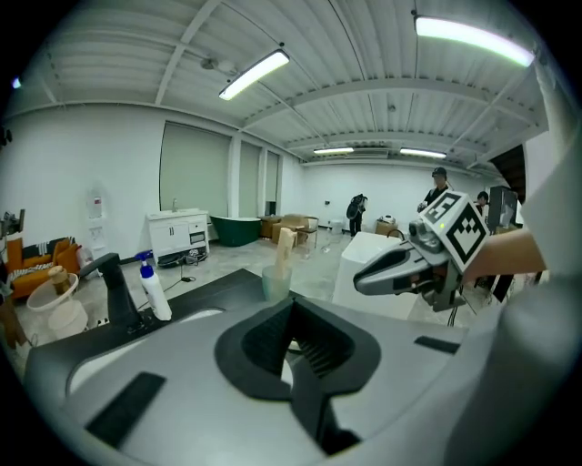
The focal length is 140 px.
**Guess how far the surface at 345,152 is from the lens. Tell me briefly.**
I'd say 3.73m.

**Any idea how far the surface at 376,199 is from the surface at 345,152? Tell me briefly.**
About 1.76m, straight-line.

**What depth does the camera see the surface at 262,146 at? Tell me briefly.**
That's 3.34m.

